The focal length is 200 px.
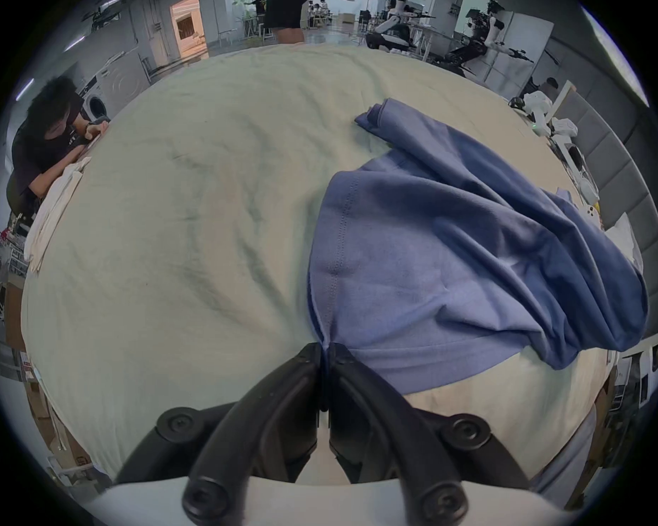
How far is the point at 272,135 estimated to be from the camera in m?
0.174

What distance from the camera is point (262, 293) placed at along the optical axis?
12.5 cm

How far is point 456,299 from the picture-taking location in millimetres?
137

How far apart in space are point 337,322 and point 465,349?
4.59 inches

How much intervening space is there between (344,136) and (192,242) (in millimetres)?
172

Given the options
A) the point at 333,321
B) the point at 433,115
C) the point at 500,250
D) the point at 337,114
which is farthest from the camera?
the point at 433,115

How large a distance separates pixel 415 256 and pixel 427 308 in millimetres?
39

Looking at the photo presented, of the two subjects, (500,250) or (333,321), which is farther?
(500,250)

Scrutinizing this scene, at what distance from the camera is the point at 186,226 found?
0.132 m

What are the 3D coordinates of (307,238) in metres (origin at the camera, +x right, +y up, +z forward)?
(-0.015, 0.017, 0.135)

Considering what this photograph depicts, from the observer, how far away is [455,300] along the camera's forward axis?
0.136 m

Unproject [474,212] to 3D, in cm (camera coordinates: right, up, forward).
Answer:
(12.4, 4.3, 13.9)

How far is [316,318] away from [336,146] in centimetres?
15.5

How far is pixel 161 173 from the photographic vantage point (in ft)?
0.504

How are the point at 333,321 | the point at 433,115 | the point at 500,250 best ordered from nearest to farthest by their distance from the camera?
1. the point at 333,321
2. the point at 500,250
3. the point at 433,115

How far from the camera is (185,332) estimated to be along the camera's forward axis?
0.110 m

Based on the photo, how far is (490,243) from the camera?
14.6 cm

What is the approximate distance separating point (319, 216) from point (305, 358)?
0.092 meters

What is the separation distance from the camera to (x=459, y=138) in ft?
0.552

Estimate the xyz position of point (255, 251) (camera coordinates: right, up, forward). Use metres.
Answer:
(-0.049, 0.008, 0.129)

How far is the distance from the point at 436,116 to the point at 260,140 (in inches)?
10.17

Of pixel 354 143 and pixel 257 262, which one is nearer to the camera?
pixel 257 262

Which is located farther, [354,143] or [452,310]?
[354,143]
